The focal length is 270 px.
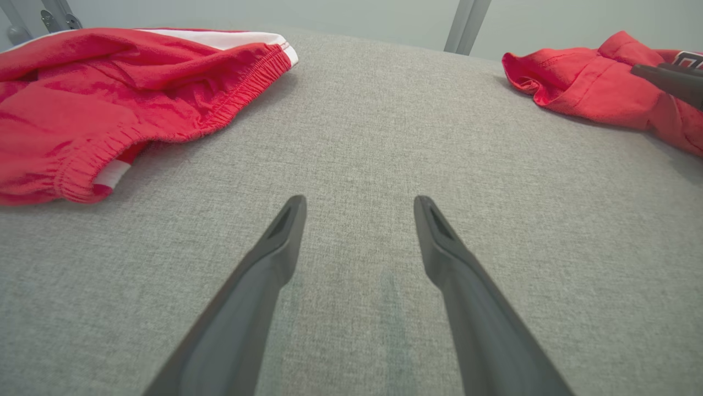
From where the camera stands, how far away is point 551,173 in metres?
0.198

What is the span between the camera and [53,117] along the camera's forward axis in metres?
0.150

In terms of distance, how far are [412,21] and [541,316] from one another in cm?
66.4

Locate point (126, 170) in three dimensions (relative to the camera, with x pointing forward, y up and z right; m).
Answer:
(0.161, 0.017, -0.139)

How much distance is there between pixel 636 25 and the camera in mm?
559

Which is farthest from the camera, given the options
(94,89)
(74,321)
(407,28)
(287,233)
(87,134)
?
(407,28)

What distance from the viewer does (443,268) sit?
0.076 metres

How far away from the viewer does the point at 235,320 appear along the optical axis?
0.061m

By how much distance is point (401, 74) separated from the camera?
0.277 meters

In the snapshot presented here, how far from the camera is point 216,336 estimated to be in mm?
57

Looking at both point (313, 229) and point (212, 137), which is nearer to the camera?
point (313, 229)

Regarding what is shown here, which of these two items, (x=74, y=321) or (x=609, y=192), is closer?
(x=74, y=321)

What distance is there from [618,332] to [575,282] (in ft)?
0.100

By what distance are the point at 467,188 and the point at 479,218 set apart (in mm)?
23

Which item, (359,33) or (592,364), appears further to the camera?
(359,33)

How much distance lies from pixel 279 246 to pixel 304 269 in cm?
6.3

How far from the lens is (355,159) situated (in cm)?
18.7

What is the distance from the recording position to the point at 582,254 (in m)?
0.159

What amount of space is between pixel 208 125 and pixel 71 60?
0.110m

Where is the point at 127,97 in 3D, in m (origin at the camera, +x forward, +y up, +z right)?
(0.192, 0.075, -0.168)

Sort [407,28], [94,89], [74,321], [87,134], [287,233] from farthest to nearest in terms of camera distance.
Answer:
[407,28]
[94,89]
[87,134]
[74,321]
[287,233]

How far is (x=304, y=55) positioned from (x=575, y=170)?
27.4 cm

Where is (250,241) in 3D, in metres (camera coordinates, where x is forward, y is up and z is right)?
(0.144, -0.023, -0.054)
